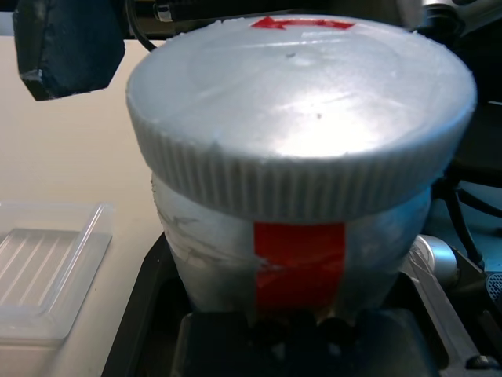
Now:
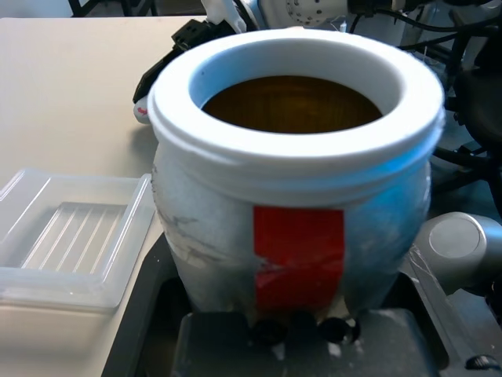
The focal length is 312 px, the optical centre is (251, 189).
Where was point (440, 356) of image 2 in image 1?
on the gripper
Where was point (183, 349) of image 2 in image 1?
on the gripper
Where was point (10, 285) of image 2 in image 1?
out of view
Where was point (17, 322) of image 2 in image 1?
out of view
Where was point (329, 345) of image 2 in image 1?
on the gripper
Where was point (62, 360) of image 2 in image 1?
out of view
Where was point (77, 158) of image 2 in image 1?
[32, 182]
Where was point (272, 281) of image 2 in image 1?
on the gripper
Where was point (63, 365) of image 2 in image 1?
out of view
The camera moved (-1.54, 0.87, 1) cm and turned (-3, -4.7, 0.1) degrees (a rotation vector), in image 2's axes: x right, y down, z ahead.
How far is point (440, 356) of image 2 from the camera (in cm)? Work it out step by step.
In image 1: it moves with the camera, so can't triangulate
Depth ≈ 6.6 cm
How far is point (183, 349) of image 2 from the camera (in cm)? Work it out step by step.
In image 1: it moves with the camera, so can't triangulate
Depth ≈ 5.9 cm
